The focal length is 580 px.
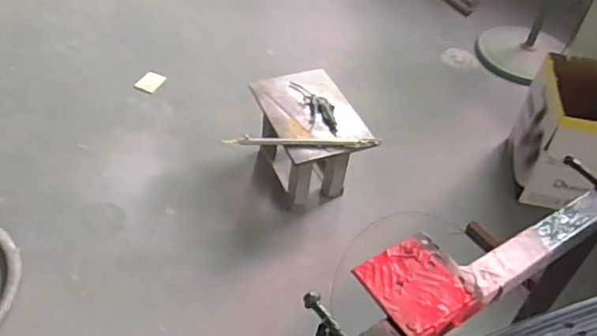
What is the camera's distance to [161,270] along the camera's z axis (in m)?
1.582

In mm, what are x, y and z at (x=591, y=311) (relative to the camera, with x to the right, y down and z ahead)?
(324, 159, 646)

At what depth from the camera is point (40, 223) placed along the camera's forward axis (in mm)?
1657

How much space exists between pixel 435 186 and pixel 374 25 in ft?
2.677

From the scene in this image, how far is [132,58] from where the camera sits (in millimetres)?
2217

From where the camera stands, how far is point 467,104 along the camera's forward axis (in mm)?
2228

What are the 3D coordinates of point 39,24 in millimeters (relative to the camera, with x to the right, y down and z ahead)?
(-1037, -578, 2342)

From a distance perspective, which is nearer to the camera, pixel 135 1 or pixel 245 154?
pixel 245 154

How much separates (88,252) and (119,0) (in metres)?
1.298

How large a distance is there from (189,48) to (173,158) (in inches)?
23.03

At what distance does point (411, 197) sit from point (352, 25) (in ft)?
2.778

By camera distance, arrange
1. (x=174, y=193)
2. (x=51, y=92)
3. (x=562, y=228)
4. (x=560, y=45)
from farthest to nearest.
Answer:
(x=560, y=45) > (x=51, y=92) > (x=174, y=193) > (x=562, y=228)

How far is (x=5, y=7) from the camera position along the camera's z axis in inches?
94.78

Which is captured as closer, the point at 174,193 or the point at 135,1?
the point at 174,193

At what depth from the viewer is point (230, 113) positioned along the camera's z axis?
6.813ft

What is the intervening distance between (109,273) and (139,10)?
1287 mm

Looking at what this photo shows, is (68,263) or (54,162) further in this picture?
(54,162)

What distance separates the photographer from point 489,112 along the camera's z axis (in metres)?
2.188

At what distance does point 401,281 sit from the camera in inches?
26.76

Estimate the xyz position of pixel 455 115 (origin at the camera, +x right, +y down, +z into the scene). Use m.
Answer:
(0.596, -0.200, 2.220)

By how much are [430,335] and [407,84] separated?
5.821 ft

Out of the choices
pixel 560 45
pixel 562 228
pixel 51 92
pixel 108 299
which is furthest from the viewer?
pixel 560 45

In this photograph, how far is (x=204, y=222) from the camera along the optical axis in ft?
5.593
